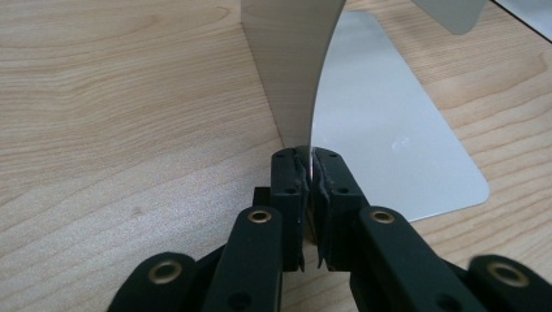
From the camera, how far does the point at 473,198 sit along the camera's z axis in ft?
0.40

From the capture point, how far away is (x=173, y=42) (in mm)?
153

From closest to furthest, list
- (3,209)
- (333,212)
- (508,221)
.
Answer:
1. (333,212)
2. (3,209)
3. (508,221)

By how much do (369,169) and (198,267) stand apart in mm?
88

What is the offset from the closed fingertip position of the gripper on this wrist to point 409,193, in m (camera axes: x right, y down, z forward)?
(0.047, 0.008, 0.006)

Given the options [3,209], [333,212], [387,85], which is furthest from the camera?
[387,85]

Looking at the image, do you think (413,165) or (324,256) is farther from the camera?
(413,165)

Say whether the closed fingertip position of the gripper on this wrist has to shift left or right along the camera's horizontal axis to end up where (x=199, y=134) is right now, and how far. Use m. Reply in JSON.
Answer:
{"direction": "left", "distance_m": 0.043}

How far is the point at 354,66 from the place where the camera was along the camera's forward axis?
0.16 metres

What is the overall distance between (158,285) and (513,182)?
0.15 meters

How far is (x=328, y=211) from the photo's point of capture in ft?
0.24

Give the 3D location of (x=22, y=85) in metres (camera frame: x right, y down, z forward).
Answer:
(-0.114, -0.032, 0.126)

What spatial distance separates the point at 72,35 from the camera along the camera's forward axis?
0.15 m

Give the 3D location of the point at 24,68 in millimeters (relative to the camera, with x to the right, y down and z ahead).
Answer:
(-118, -41, 131)

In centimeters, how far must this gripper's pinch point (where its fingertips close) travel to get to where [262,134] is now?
2.7

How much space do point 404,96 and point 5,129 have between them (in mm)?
183

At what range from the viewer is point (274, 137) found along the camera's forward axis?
0.417 ft

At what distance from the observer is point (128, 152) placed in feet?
0.38

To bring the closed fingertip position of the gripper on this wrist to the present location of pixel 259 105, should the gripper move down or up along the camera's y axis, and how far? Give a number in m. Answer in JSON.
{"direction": "up", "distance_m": 0.032}

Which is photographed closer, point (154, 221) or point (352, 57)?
point (154, 221)

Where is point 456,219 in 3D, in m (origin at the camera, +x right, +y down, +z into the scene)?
(0.074, 0.026, 0.116)

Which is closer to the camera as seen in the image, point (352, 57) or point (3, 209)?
point (3, 209)

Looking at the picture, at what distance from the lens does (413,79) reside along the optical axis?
0.519 feet

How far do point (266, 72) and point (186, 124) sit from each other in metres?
0.04

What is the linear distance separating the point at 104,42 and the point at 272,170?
12.5cm

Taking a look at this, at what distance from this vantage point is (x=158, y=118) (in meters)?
0.12

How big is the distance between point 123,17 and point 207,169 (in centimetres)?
11.2
